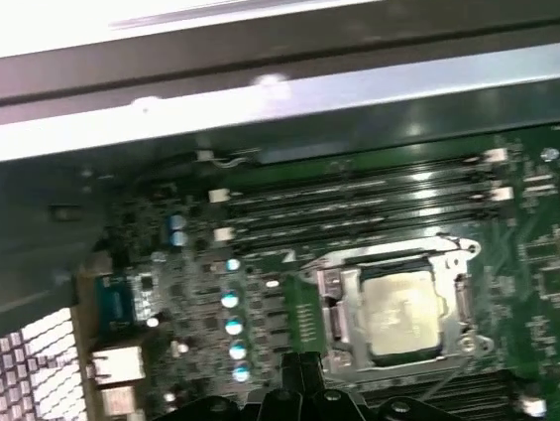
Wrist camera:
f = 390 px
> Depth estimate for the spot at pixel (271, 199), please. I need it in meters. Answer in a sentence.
The distance from the camera to the spot at pixel (271, 199) is 0.222 meters.
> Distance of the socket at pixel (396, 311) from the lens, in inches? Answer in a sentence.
From the viewpoint of this photo, the socket at pixel (396, 311) is 8.5 inches away.
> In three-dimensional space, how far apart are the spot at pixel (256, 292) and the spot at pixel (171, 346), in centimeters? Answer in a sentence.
Between the spot at pixel (256, 292) and the spot at pixel (171, 346), the distance is 5.7 centimeters.
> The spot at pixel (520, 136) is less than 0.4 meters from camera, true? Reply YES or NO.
YES.
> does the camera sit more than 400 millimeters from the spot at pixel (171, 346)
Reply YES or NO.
NO.
